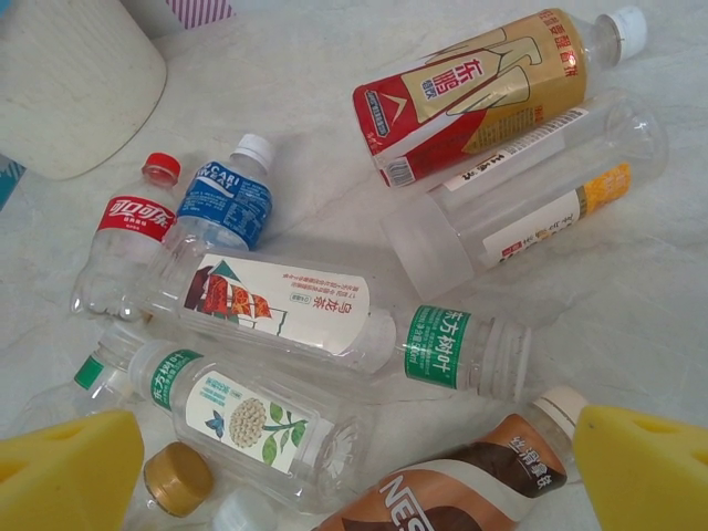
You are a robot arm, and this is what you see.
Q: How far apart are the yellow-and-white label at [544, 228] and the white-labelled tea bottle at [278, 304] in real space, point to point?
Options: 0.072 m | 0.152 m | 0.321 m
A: 0.152 m
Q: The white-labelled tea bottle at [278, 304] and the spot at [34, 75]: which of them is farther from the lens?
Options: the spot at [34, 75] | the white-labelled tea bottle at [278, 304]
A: the spot at [34, 75]
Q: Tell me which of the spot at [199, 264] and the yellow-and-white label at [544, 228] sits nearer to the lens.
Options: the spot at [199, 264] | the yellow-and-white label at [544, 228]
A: the yellow-and-white label at [544, 228]
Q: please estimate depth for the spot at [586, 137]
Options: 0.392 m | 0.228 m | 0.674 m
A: 0.228 m
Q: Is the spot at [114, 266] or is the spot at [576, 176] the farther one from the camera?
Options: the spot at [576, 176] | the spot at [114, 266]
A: the spot at [114, 266]
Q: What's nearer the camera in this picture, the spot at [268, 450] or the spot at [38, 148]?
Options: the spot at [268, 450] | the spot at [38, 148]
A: the spot at [268, 450]
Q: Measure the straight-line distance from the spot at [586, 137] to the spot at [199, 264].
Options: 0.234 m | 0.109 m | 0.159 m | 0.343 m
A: 0.234 m
